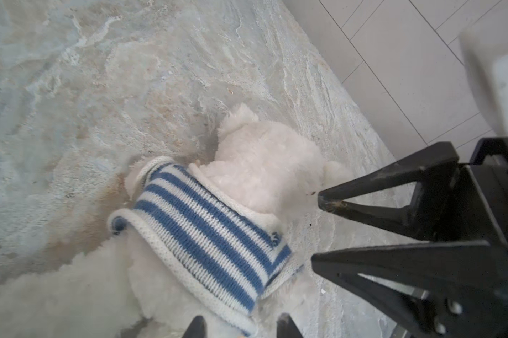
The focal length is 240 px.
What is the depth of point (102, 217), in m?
0.224
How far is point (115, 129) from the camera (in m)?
0.266
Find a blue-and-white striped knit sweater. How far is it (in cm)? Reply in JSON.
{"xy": [225, 257], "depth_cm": 16.0}
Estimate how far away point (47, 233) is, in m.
0.201
